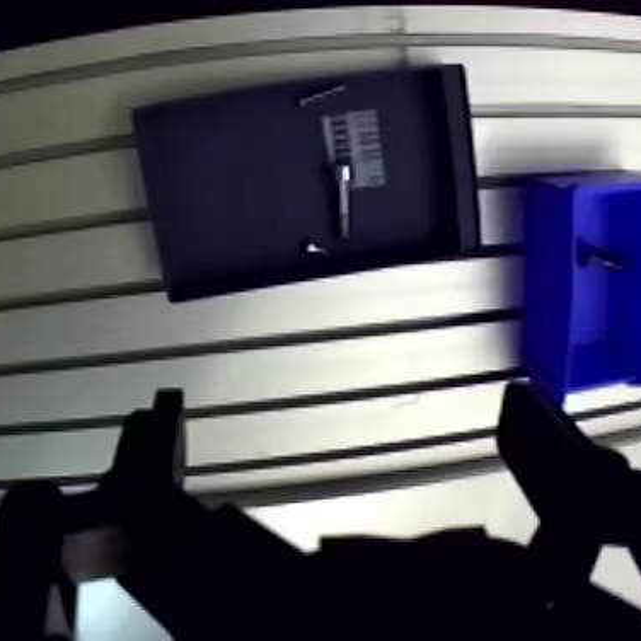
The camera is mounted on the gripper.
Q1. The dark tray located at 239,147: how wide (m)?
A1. 0.126 m

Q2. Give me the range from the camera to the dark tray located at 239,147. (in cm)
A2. It's roughly 40.7 cm from the lens.

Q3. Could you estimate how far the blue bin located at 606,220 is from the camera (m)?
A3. 0.431 m, roughly.

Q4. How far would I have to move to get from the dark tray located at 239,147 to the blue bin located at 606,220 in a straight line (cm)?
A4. Approximately 28.1 cm.

